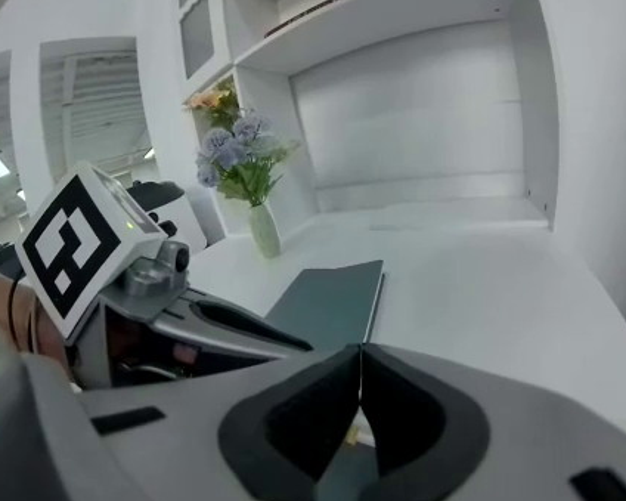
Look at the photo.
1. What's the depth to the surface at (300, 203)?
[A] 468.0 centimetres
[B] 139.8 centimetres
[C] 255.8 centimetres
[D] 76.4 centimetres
[D]
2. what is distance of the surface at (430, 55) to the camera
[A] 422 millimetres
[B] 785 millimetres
[A]
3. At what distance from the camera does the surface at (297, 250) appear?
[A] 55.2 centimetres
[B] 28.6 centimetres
[A]
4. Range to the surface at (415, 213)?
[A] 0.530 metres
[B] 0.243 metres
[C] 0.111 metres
[A]
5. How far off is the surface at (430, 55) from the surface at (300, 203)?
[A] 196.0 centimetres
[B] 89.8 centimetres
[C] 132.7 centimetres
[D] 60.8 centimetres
[D]
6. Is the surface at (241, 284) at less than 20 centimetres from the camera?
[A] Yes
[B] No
[B]
